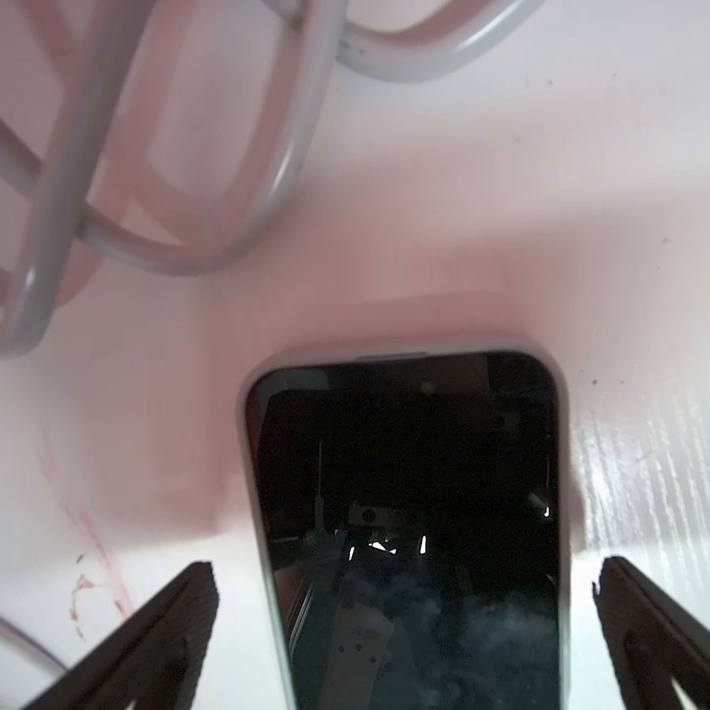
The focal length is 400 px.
I want to touch the phone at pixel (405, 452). How should I move, in my own frame? Measure in centimetres. Reply in plain English.
In the tool frame, the phone is offset from the fingertips by 0.0 cm left, 2.8 cm up and 0.9 cm forward.
